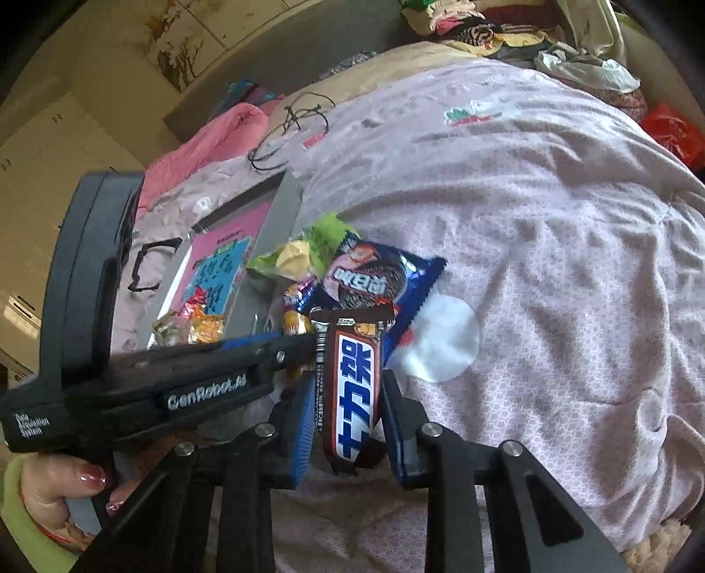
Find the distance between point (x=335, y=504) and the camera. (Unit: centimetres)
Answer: The camera is separated from point (x=335, y=504) by 11.8 centimetres.
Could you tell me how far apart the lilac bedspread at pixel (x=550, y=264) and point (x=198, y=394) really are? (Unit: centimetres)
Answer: In the real scene, the lilac bedspread at pixel (x=550, y=264) and point (x=198, y=394) are separated by 17.8 centimetres, point to point.
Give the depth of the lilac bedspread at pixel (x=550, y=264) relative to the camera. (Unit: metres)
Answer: In camera coordinates, the lilac bedspread at pixel (x=550, y=264) has a depth of 0.121 metres.
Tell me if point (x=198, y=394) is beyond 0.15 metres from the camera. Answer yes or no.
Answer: No.
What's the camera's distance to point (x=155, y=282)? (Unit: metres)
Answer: The distance between the lens and point (x=155, y=282) is 0.441 metres.
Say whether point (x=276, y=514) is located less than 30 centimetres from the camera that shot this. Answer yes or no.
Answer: Yes.
